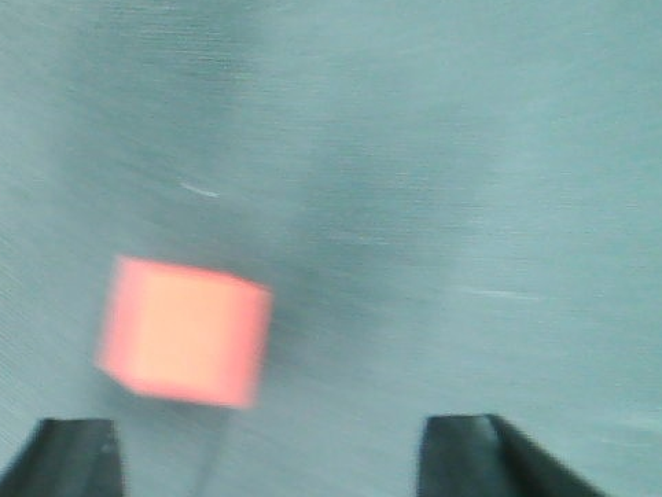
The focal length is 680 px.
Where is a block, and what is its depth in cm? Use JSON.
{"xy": [184, 330], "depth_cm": 19.5}
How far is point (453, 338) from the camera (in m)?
0.224
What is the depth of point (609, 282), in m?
0.225
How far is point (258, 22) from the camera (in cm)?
22.2
